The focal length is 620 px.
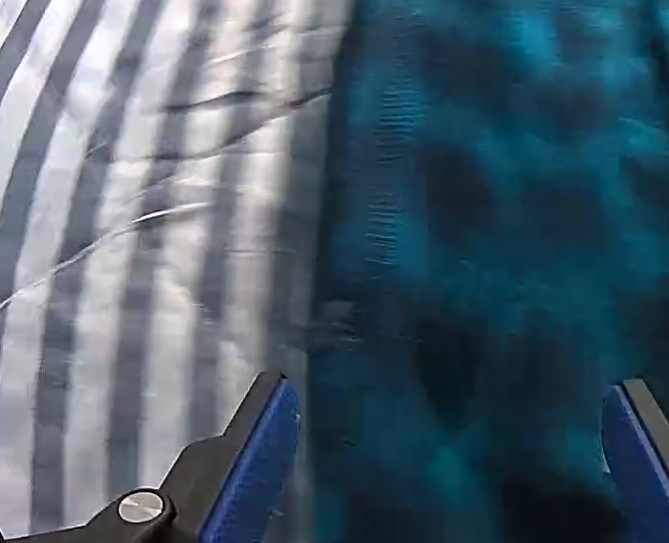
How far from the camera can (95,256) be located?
0.571 ft

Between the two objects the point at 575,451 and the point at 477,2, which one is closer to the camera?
the point at 575,451

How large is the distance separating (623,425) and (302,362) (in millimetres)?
100

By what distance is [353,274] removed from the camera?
0.174 meters

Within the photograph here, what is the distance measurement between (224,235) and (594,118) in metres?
0.149

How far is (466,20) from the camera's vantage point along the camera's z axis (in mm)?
222

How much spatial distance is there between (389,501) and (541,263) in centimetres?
9.2

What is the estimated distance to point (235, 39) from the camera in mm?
214

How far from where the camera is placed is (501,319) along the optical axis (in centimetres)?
18.1

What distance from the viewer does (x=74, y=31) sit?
0.201 metres

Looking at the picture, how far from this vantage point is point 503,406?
0.171 meters

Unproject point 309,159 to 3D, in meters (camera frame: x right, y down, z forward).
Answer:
(-0.009, -0.037, 0.204)

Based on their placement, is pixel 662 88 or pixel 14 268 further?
pixel 662 88

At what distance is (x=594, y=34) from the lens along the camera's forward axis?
0.245m

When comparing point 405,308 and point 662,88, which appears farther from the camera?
point 662,88

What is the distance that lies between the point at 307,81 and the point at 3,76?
11.1 centimetres

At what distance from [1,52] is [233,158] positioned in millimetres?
98

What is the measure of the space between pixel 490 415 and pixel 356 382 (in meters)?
0.041

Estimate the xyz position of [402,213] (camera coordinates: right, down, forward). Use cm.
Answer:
(2.0, -1.7, 18.6)

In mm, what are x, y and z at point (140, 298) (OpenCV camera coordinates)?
(-57, 8, 173)

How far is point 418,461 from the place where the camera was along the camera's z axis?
0.157 meters
